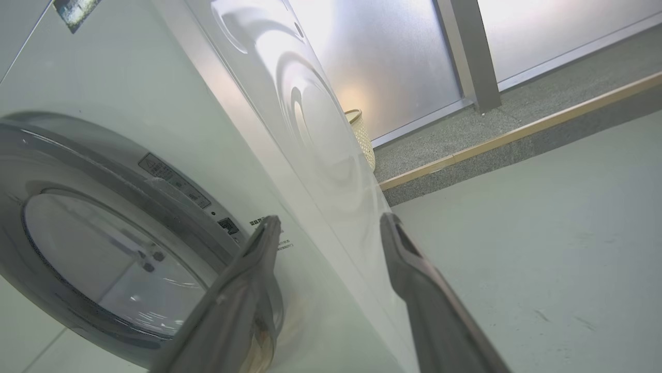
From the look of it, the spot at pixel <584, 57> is 93.5 centimeters from the camera.
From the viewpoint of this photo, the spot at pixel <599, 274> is 48.3 centimeters away.
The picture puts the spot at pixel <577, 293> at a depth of 47.8 centimeters.
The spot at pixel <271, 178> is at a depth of 25.0 centimeters.
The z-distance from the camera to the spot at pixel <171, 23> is 19.8 centimeters.
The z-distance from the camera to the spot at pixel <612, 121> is 76.8 centimeters.
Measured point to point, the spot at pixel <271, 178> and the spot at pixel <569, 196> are 82.2 centimeters apart.
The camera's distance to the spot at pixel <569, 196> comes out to 66.6 centimeters.
